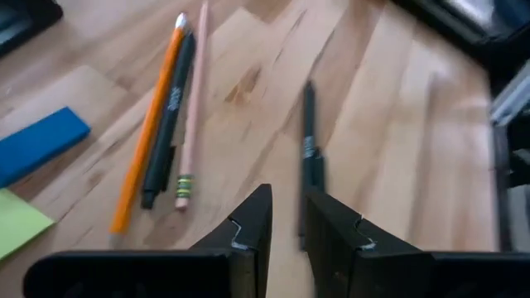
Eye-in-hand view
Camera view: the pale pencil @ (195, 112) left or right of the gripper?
left
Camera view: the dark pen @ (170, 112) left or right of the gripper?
left
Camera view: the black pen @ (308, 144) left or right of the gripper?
right
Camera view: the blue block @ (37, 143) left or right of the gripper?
left
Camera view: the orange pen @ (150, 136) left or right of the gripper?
left
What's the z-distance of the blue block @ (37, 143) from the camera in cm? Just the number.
14.0
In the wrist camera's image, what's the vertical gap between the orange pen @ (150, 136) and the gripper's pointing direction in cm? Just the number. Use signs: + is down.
-0.6
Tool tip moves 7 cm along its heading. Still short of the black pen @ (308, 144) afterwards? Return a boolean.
true
